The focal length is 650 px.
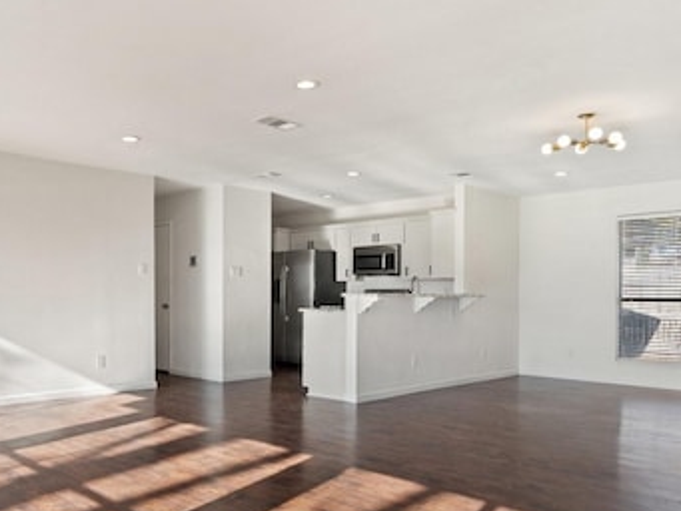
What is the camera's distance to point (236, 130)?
5.48 meters

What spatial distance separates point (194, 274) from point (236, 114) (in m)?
3.69

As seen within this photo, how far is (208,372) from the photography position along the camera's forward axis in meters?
8.02

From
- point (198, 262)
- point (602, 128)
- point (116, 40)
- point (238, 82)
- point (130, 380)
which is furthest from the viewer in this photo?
point (198, 262)

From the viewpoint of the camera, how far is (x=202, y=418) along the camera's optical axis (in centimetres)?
561

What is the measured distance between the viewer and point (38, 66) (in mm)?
3797

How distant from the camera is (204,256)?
26.8ft

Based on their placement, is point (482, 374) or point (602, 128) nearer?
point (602, 128)

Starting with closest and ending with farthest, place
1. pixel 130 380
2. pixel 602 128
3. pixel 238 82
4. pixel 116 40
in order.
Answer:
pixel 116 40
pixel 238 82
pixel 602 128
pixel 130 380

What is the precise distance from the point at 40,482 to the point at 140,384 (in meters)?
3.52

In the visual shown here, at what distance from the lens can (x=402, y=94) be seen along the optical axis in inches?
185

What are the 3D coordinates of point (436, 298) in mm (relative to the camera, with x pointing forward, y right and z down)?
(8002, 1094, 523)

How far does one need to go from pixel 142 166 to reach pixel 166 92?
2.58m

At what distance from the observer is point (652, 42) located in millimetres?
3944

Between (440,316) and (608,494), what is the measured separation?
14.5 ft

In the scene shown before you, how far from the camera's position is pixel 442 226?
905 cm

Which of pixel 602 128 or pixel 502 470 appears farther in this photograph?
pixel 602 128

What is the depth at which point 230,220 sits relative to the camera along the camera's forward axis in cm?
808

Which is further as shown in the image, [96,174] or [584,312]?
[584,312]

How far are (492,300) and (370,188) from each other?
7.70 feet

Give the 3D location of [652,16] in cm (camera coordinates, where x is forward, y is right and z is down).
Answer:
(359, 150, -117)

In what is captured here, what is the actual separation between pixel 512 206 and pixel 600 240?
119 centimetres

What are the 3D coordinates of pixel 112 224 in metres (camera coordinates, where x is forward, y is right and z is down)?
(6.86, -2.52, -0.35)
